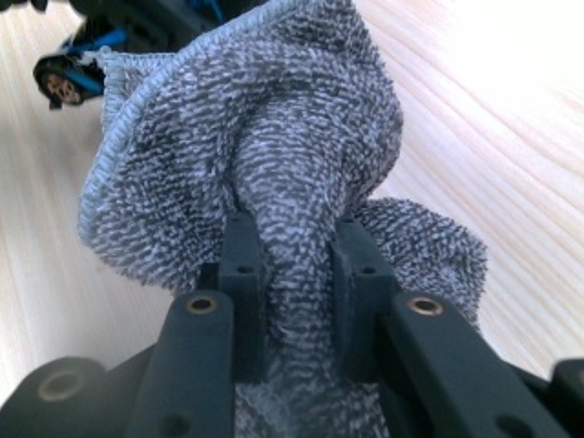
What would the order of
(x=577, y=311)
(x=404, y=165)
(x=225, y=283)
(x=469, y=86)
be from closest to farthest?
(x=225, y=283) < (x=577, y=311) < (x=404, y=165) < (x=469, y=86)

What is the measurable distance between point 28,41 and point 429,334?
14.55 inches

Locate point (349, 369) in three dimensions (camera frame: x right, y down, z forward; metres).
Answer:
(0.011, 0.030, 0.080)

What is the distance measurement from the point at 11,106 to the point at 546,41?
34.8cm

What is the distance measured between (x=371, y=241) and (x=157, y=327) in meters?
0.12

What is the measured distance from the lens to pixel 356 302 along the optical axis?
77 mm

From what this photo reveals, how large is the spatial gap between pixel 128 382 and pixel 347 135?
77 millimetres

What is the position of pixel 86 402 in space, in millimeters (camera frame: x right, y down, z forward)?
(-28, 25, 51)

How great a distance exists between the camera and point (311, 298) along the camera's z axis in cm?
8.7

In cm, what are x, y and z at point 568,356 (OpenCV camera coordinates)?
(10.5, 5.2, 16.0)

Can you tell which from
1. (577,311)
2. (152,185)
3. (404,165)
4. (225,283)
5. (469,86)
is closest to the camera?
(225,283)

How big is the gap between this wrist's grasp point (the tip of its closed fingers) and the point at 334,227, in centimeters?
2.1

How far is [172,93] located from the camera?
0.297 feet

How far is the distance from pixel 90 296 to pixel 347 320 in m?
0.15

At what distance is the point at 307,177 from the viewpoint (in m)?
0.10

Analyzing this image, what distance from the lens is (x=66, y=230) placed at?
0.669 feet

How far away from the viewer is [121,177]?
0.302 ft

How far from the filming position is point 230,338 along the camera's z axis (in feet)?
0.20

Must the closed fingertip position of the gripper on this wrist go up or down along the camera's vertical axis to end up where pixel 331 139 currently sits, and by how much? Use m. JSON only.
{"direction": "up", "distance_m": 0.027}

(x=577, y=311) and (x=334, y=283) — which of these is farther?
(x=577, y=311)

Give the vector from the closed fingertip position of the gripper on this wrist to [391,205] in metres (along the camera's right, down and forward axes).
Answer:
(0.035, -0.011, 0.023)

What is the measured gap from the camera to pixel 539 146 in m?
0.21

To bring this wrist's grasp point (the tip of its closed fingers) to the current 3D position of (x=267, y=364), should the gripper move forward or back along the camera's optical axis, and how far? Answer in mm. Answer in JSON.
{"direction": "back", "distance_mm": 26}

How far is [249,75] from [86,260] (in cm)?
14.7

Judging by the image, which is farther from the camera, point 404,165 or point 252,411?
point 404,165

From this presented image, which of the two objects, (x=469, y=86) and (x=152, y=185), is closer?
(x=152, y=185)

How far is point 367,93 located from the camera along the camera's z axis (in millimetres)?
112
